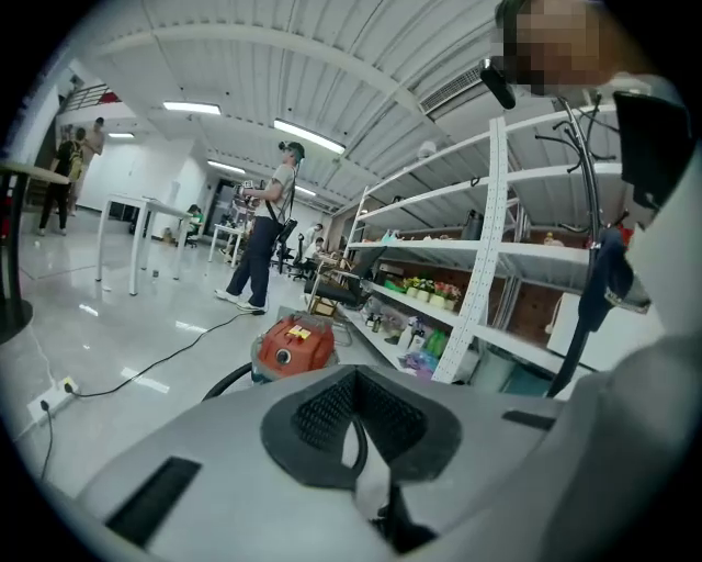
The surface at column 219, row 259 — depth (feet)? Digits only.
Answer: 11.4
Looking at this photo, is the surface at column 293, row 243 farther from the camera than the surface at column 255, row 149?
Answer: yep
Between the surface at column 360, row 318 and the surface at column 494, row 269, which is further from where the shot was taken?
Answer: surface at column 360, row 318
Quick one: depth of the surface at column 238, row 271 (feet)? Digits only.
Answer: 5.0
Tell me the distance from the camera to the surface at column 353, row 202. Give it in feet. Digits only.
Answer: 16.2
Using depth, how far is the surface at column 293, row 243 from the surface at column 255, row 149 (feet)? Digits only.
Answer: 10.4
